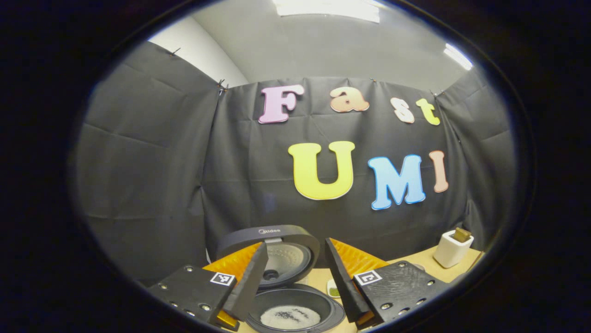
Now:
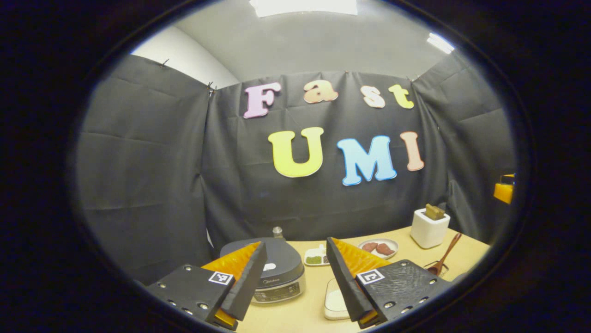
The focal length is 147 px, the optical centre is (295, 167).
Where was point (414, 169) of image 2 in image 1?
[440, 191]
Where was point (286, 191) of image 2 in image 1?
[305, 214]
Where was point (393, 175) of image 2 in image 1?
[422, 197]
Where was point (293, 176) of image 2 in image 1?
[317, 199]
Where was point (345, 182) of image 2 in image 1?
[374, 206]
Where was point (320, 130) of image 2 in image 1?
[351, 145]
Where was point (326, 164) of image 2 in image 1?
[355, 186]
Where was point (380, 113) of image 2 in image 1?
[410, 129]
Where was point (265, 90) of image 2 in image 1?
[286, 93]
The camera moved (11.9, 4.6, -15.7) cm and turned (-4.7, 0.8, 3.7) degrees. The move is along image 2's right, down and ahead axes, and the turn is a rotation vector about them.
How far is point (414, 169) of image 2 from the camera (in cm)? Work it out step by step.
Match in image 1: (440, 191)
Lens distortion: too large to triangulate
Estimated depth ≈ 78.0 cm
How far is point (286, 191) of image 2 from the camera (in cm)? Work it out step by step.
Match in image 1: (305, 214)
Lens distortion: too large to triangulate
Estimated depth ≈ 87.3 cm
